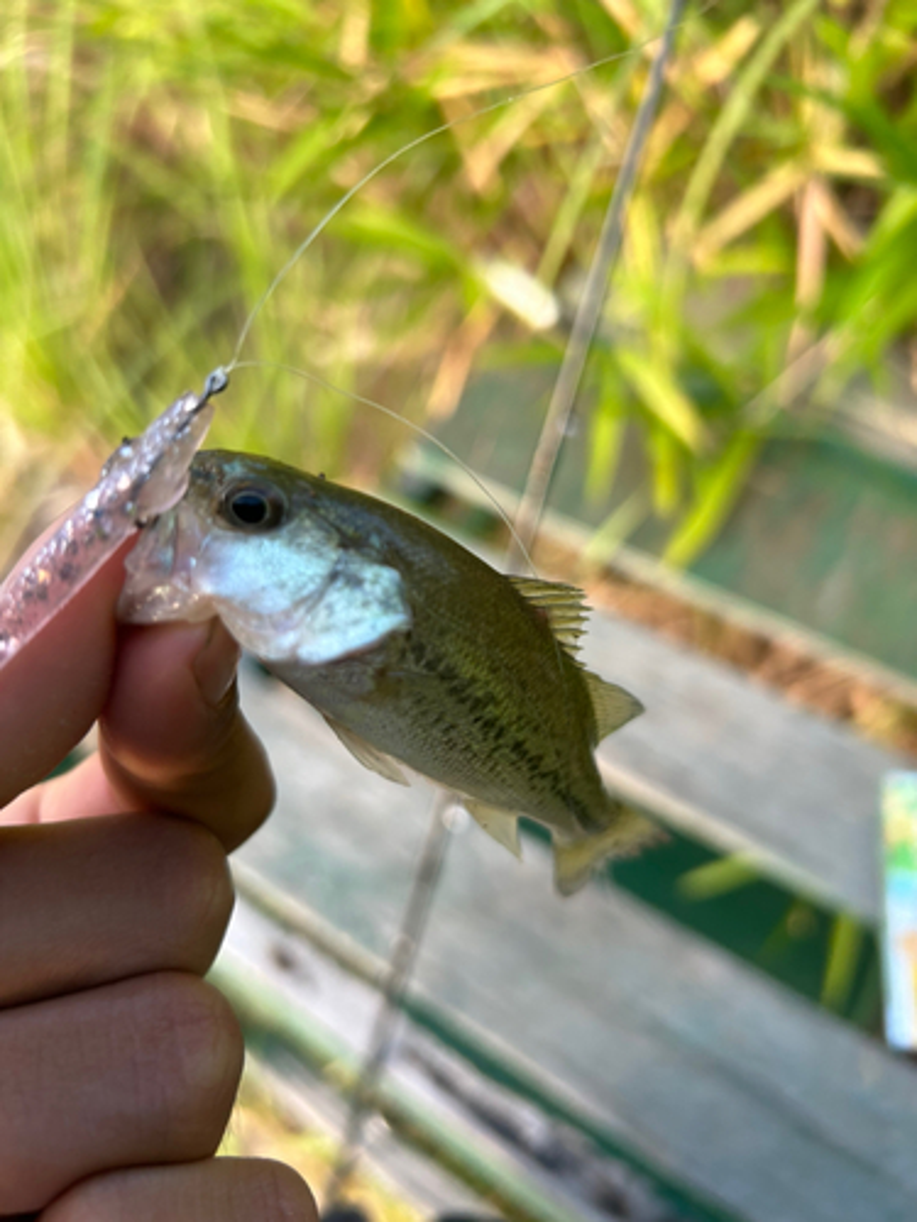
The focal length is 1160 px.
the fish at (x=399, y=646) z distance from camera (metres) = 0.15
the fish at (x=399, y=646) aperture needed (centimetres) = 3
